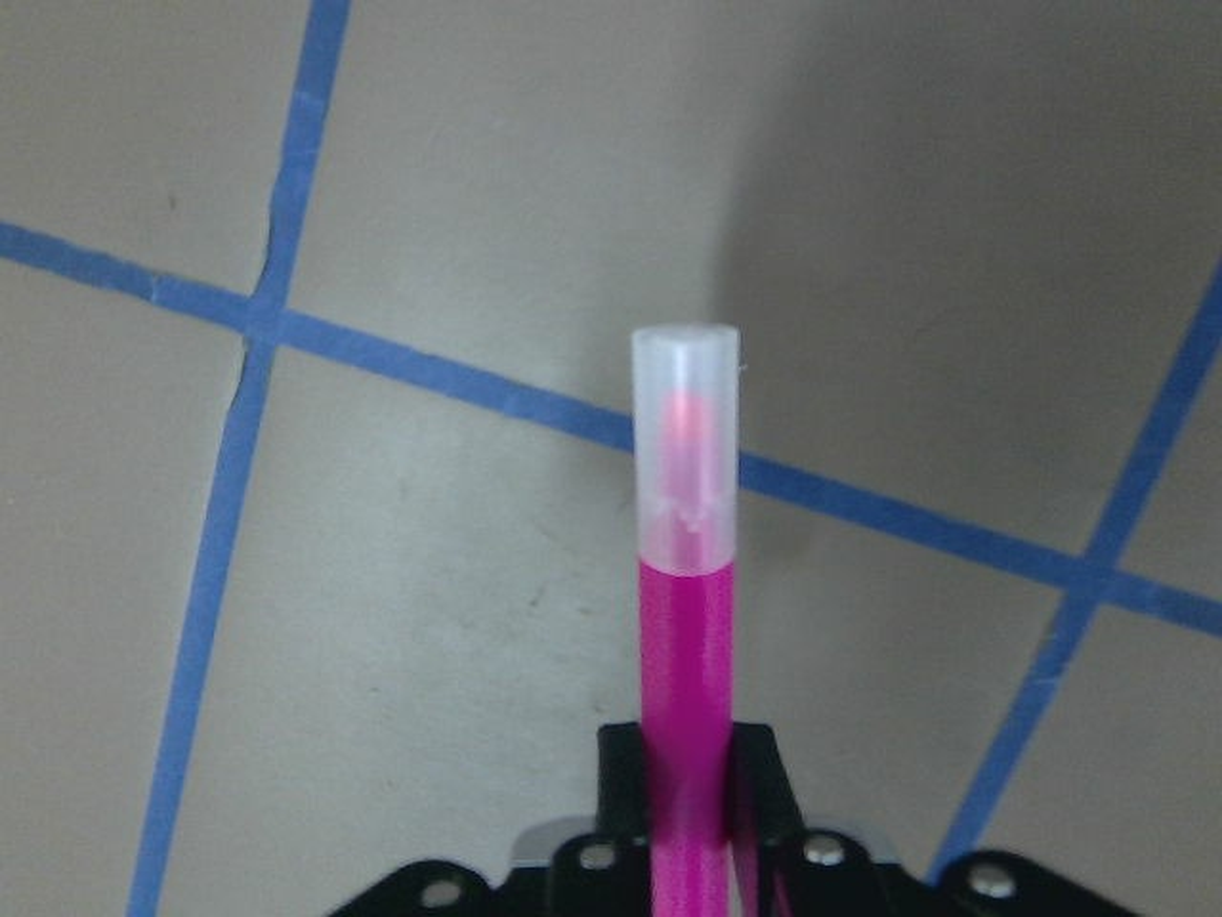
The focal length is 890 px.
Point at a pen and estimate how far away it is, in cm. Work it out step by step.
Pixel: (684, 363)
Opposite edges: (640, 620), (732, 620)
Size in the image = 732 − 640 = 92 px
Physical size ≈ 1.6 cm
Depth = focal length × physical size ÷ size in the image = 890 × 1.6 ÷ 92 = 15.5 cm
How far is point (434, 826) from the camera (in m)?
0.278
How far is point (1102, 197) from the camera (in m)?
0.220
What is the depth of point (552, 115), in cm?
22.3
